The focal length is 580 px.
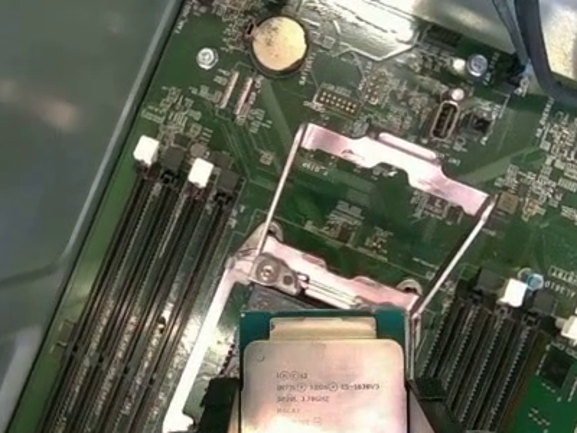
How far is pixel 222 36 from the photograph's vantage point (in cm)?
21.2

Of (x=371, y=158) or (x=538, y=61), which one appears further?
(x=371, y=158)

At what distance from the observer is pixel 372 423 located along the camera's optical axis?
0.15m

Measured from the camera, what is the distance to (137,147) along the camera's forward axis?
0.20 m

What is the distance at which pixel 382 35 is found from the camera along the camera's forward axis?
0.689 feet

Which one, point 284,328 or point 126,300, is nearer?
point 284,328

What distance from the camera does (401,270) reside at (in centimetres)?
21.3

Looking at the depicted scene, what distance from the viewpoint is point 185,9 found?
0.694 ft

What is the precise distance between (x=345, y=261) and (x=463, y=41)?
0.09m

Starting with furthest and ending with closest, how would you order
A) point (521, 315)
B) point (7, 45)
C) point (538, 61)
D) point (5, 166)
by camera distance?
point (521, 315)
point (538, 61)
point (5, 166)
point (7, 45)

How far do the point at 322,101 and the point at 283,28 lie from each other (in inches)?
1.20

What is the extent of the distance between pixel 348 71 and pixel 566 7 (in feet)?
0.31

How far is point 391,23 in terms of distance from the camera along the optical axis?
21.0 cm

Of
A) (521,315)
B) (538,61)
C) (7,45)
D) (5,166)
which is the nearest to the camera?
(7,45)

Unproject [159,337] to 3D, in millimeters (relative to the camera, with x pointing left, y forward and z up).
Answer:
(48, 215, -44)

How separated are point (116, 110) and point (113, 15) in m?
0.04

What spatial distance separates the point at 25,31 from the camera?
126mm

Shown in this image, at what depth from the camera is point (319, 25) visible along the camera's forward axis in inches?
8.29

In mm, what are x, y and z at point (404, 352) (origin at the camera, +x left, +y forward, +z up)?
(-31, 156, -36)

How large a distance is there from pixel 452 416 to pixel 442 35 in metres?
0.14

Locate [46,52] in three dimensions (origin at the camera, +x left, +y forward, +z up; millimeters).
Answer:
(60, 140, 41)

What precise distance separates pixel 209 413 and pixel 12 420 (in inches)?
5.05

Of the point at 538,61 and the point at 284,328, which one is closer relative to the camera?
the point at 284,328
